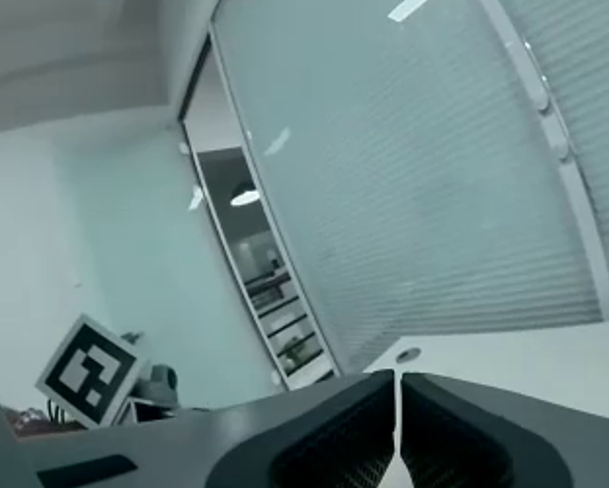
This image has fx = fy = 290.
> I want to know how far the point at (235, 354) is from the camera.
~6.4 ft.
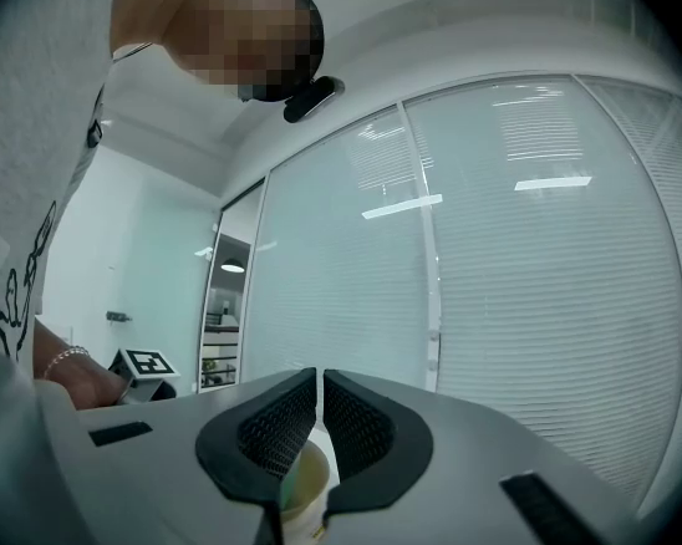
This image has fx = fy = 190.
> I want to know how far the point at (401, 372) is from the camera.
~2.0 ft.
